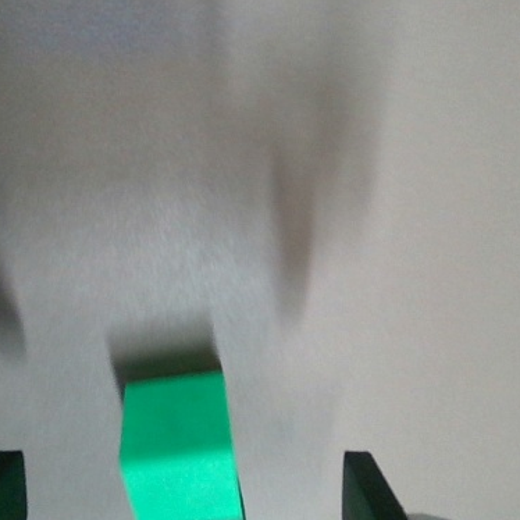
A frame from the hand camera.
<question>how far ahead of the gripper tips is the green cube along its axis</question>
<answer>3 cm</answer>
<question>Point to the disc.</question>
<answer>Not in the image</answer>
